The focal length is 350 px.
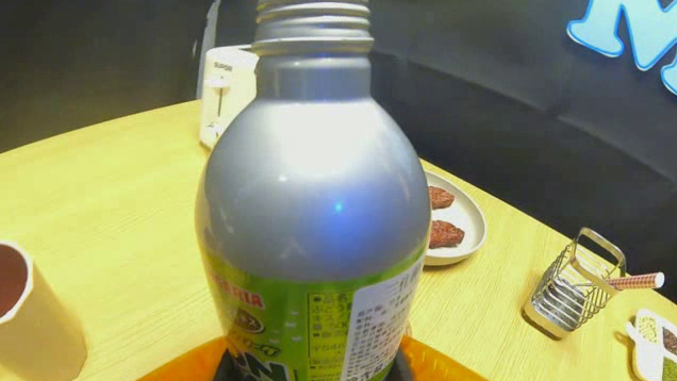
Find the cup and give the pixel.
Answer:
(3, 313)

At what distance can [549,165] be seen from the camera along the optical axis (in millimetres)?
554

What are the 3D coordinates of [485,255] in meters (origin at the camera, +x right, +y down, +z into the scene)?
(0.182, 0.090, 0.395)

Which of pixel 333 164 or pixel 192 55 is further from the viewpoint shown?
pixel 192 55

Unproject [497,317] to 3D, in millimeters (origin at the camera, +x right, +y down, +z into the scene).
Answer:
(164, 145, 306)

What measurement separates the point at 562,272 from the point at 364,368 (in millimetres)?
360

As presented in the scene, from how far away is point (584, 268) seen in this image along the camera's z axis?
0.835 ft

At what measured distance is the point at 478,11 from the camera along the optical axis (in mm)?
532

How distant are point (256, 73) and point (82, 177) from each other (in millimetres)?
471

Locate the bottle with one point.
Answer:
[313,233]

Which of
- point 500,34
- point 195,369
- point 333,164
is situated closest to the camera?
point 333,164

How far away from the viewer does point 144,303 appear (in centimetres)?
24.8

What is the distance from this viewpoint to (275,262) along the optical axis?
70 mm

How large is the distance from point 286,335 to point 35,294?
6.68 inches

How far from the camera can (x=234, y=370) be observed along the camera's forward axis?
0.114 metres

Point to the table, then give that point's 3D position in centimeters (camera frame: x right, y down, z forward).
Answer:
(104,201), at (-28.7, 1.3, 36.1)

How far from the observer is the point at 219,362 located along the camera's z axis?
4.37 inches

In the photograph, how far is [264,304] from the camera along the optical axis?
2.99 inches

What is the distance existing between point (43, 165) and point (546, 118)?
33.97 inches

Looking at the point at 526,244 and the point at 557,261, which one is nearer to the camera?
the point at 557,261
